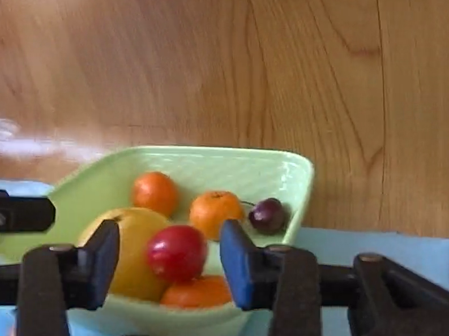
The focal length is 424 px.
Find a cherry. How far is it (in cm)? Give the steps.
Location: (267, 214)
Edge pixels: (256, 231), (283, 204)
Size in pixels = √((283 − 256)² + (231 − 204)²) = 38 px
Actual size ≈ 2.5 cm
Depth = focal length × actual size / size in pixels = 424 × 2.5 / 38 = 27.9 cm
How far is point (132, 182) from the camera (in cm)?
33.4
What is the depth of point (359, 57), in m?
0.254
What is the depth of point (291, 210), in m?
0.265
